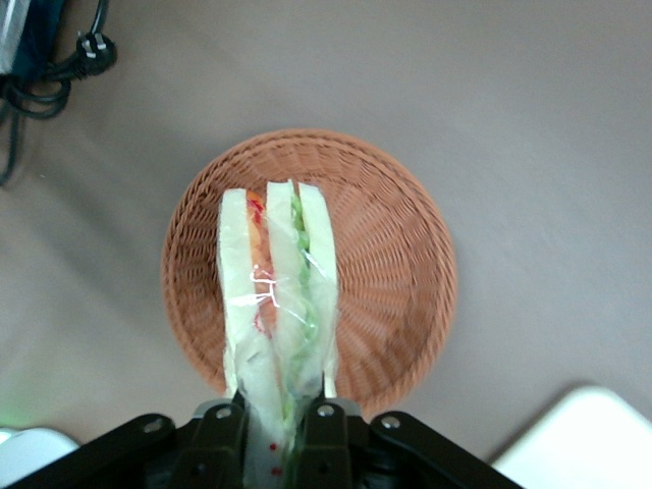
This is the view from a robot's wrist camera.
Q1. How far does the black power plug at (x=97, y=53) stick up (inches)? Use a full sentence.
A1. The black power plug at (x=97, y=53) rises 1.0 inches from the table.

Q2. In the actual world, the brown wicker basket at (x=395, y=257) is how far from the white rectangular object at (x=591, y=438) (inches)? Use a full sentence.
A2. Going straight from the brown wicker basket at (x=395, y=257) to the white rectangular object at (x=591, y=438) covers 10.8 inches.

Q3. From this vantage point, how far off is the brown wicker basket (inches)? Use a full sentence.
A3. The brown wicker basket has a depth from the camera of 15.9 inches.

